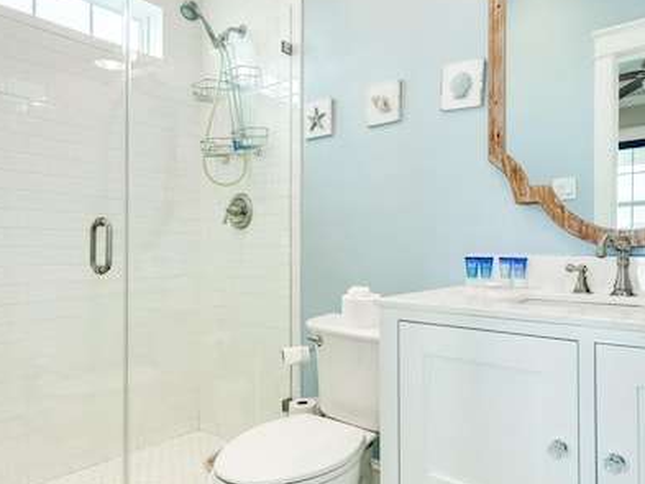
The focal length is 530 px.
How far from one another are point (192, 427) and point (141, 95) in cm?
152

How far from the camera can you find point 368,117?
199 cm

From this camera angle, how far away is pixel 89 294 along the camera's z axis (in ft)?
7.55

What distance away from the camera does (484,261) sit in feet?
5.20

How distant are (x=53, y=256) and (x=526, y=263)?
1.85 m

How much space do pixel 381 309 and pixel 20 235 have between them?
1.59 meters

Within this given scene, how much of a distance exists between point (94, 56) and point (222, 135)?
616 millimetres

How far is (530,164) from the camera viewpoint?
1.59 metres

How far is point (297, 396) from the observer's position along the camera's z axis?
226cm

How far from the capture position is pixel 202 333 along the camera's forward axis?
8.16 ft

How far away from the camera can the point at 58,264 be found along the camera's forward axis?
2238mm

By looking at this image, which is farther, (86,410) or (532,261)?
(86,410)

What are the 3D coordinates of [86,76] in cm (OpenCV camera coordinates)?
(-100, -70, 230)

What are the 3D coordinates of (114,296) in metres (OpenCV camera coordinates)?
(-0.90, 0.24, 2.32)

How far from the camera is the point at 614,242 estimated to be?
1.39 m

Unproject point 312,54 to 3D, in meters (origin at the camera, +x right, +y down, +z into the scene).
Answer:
(-0.04, -0.78, 2.22)

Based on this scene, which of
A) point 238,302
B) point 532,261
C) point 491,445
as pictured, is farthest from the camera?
point 238,302

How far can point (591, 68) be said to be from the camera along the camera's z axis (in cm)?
149

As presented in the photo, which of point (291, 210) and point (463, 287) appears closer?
point (463, 287)

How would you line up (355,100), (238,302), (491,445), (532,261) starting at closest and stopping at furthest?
(491,445)
(532,261)
(355,100)
(238,302)

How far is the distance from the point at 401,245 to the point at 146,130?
122cm

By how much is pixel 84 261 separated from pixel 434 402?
1669mm

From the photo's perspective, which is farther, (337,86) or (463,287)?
(337,86)
